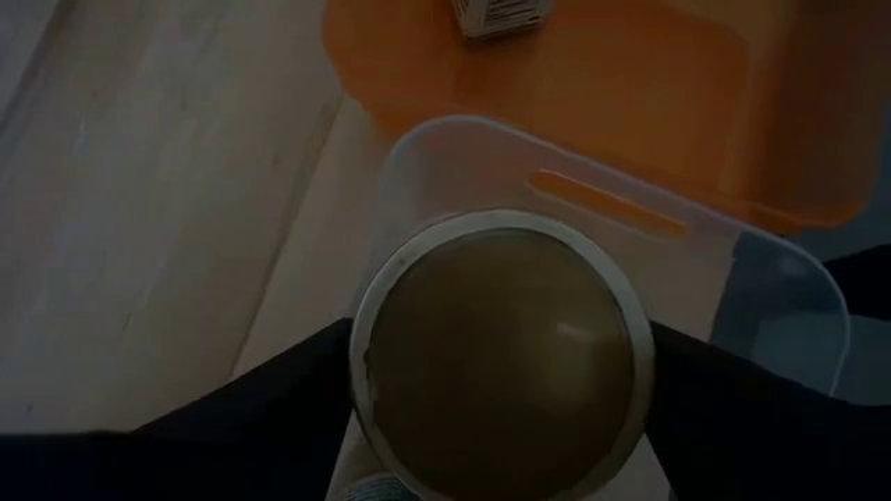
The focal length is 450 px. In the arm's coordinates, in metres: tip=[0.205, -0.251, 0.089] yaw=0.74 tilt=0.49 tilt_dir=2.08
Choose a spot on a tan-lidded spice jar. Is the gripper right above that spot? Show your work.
Tan-lidded spice jar: at (503, 354)
Where the gripper would land: (490, 333)
Gap right in the picture: about -0.002 m
Gap up in the picture: about -0.002 m
Picture right, in the arm's axes = (cos(yaw), sin(yaw)) = (cos(0.74), sin(0.74)) = (0.738, 0.674)
Picture up, in the arm's axes = (-sin(yaw), cos(yaw)) = (-0.674, 0.738)
Move = gap right * picture right + gap up * picture up = -0.002 * (0.738, 0.674) + (-0.002) * (-0.674, 0.738) = (0.000, -0.003) m
Goal = tip + move = (0.205, -0.251) + (0.000, -0.003) = (0.205, -0.254) m
Length of the move = sqrt(0.000^2 + (-0.003)^2) = 0.003 m
Lined up (within 0.02 m)? 0.003 < 0.02, so yes
